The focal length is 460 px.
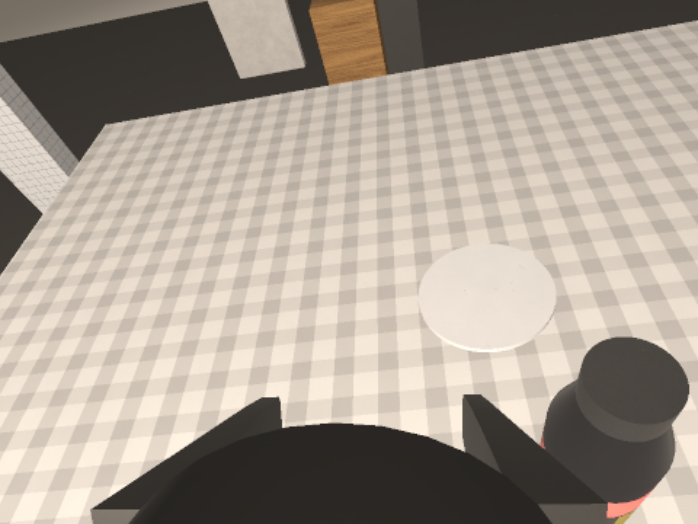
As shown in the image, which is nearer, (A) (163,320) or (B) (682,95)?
(A) (163,320)

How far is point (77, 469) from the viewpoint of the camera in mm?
309

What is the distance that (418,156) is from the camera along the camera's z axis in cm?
46.0

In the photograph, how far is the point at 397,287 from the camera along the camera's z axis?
35.0 cm

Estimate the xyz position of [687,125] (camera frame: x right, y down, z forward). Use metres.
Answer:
(0.308, -0.124, 0.400)

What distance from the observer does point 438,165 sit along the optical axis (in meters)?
0.44

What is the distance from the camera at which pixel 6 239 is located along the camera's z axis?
2.32 metres

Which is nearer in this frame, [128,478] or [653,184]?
[128,478]

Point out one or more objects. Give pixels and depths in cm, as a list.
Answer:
- coaster [487, 297]: 31.8 cm
- bottle [618, 422]: 12.5 cm

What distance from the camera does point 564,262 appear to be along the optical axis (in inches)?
12.90

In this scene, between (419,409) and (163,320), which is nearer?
(419,409)

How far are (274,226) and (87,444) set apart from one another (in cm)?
22.0

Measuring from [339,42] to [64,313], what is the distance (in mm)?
1208

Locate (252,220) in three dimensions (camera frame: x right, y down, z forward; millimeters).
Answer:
(-89, -38, 449)

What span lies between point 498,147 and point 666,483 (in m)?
0.32

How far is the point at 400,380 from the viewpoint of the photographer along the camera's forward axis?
0.967 ft

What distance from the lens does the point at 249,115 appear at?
596mm

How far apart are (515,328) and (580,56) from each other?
39.3 cm
